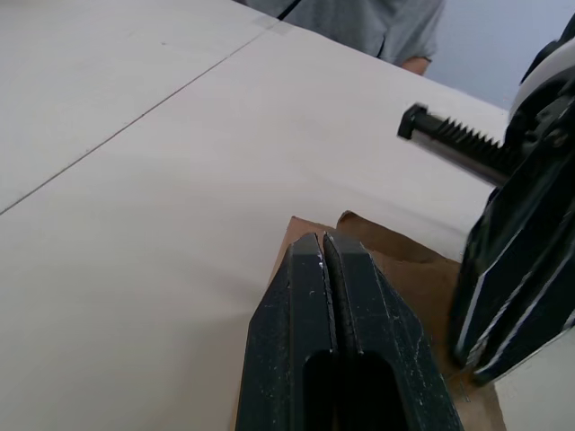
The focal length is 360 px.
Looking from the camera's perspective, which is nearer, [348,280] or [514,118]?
[348,280]

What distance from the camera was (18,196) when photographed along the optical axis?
19.8 centimetres

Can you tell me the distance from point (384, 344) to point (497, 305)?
3.8cm

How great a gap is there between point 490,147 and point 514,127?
0.011 metres

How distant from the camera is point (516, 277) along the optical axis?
0.078 m

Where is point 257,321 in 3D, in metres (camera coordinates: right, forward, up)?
(-0.006, 0.065, -0.019)

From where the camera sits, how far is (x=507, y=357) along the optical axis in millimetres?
80

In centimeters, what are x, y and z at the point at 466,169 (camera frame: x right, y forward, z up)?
(7.0, 13.9, 1.8)

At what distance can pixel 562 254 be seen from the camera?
0.077m

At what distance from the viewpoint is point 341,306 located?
6.5cm

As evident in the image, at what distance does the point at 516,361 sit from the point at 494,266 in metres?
0.023

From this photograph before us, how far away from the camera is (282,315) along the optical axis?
0.213ft

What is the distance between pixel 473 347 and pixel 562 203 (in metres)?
0.039

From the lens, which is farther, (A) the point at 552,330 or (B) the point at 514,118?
(B) the point at 514,118

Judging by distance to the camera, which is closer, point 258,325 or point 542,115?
point 258,325

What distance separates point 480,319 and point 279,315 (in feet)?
0.159

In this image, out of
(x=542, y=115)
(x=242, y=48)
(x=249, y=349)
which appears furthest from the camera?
(x=242, y=48)

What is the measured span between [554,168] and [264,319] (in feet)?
0.251

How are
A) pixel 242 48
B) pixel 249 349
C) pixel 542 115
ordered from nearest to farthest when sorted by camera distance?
1. pixel 249 349
2. pixel 542 115
3. pixel 242 48

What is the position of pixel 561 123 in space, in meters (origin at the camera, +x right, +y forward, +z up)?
(0.069, 0.089, 0.023)

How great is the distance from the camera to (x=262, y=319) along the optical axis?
65 mm

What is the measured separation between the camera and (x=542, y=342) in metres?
0.078

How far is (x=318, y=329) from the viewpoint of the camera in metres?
0.060
